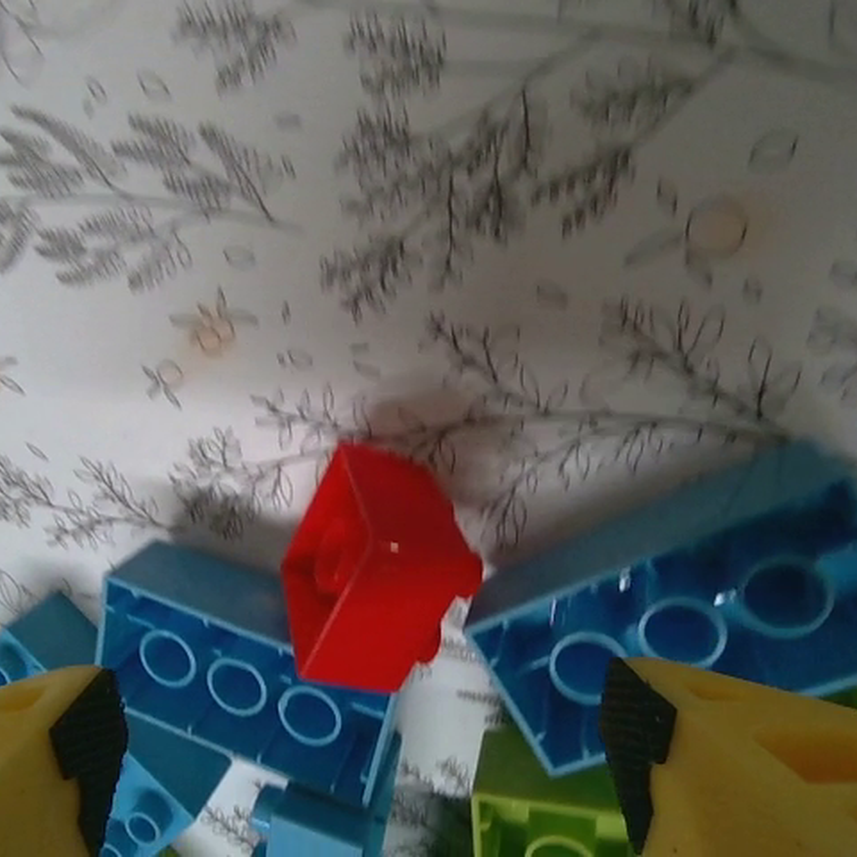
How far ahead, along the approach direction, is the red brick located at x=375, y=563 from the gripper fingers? 2.1 cm
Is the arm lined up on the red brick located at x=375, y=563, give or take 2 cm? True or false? true
